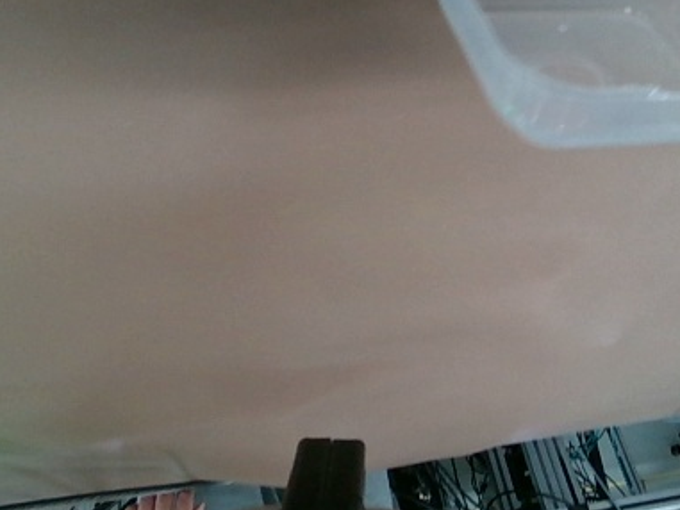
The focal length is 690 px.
Between the open lid seen at [618, 43] and the spot at pixel [402, 229], the distance is 20.8 cm.
Seen from the camera, the open lid seen at [618, 43] lies at a depth of 24.8 cm.
The nearer to the camera, of the spot at pixel [347, 345] and the spot at pixel [411, 259], is the spot at pixel [411, 259].
The distance between the lens and the spot at pixel [402, 229] is 43.7 cm.
The depth of the spot at pixel [215, 350] is 51.6 cm.
By my estimate, the spot at pixel [202, 391] is 56.3 cm from the camera.
Seen from the camera, of the spot at pixel [391, 334] and the spot at pixel [663, 129] the further one is the spot at pixel [391, 334].
